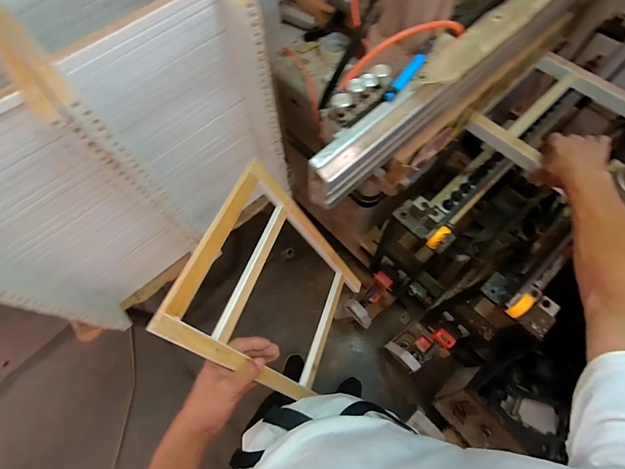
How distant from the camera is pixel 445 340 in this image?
87.8cm

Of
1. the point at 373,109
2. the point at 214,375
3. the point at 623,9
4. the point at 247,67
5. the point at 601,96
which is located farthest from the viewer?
the point at 623,9

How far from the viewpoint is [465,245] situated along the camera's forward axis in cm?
155.9

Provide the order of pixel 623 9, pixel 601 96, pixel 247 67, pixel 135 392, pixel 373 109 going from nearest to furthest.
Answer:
pixel 373 109 → pixel 247 67 → pixel 601 96 → pixel 623 9 → pixel 135 392

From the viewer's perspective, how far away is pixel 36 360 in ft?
5.516

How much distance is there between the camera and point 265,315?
62.44 inches

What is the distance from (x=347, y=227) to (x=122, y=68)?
1.075 metres

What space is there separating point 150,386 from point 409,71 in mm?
1737

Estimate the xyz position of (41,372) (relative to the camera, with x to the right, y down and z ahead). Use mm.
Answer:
(-1443, 735, 1687)

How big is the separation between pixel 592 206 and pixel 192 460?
0.598 m

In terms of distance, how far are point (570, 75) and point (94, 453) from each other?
2.563 meters

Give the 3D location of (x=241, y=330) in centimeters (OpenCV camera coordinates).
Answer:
(-34.1, 46.3, 152.3)

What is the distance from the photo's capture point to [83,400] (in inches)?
67.93

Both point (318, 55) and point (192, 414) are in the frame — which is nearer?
point (192, 414)

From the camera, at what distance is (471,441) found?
3.770 ft

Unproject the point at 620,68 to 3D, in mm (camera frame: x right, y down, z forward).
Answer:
(974, -525, 997)

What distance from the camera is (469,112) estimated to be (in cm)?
58.6

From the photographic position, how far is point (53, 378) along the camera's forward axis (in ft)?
5.583

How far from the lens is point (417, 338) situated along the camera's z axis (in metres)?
1.073

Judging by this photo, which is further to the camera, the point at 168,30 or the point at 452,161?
the point at 452,161

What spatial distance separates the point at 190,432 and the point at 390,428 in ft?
0.819

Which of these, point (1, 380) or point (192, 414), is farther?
point (1, 380)

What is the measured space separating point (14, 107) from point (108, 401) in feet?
6.320
